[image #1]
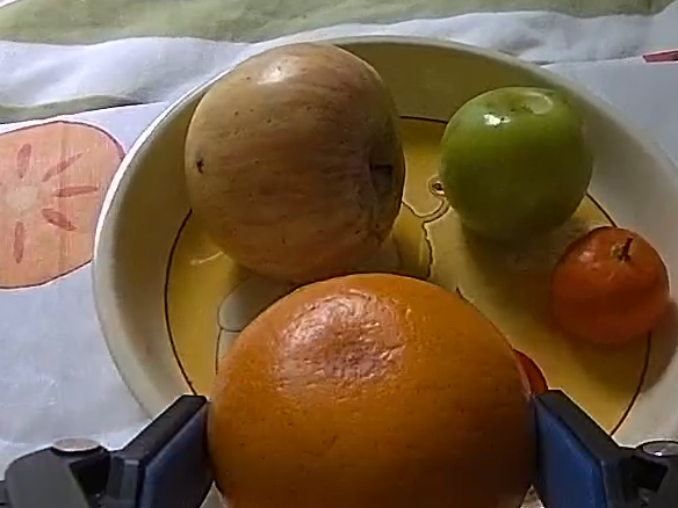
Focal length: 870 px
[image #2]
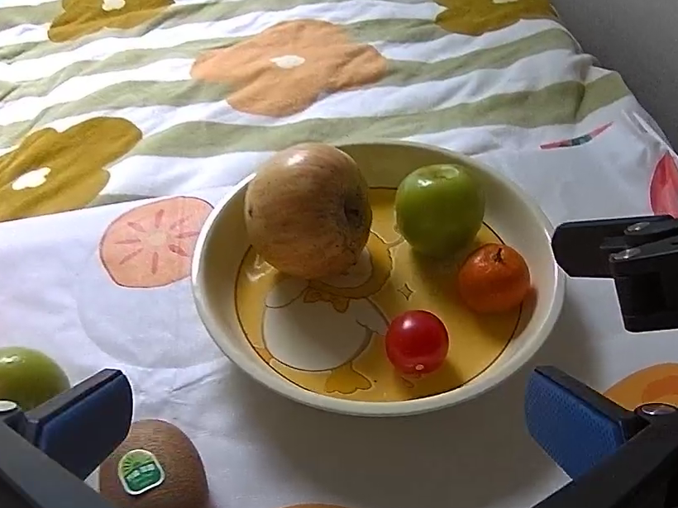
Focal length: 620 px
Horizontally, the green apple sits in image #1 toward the right.
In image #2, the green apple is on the right.
